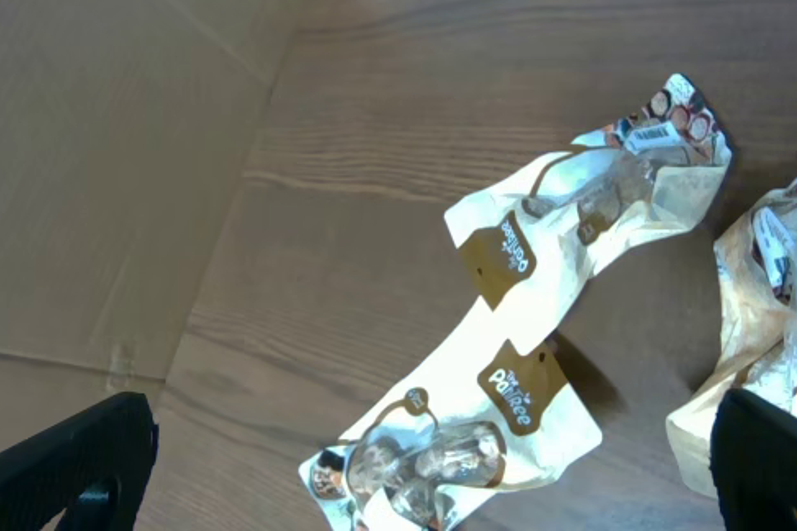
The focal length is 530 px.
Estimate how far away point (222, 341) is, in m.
0.58
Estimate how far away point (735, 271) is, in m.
0.35
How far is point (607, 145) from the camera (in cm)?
43.5
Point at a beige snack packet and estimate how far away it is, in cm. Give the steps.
Pixel: (610, 194)
Endpoints: (478, 286), (720, 129)
Span in the image = sqrt((720 - 478)**2 + (286 - 129)**2) = 288 px
Physical span ~ 21.1 cm
Depth = focal length * physical span / span in the image = 530 * 21.1 / 288 = 38.8 cm
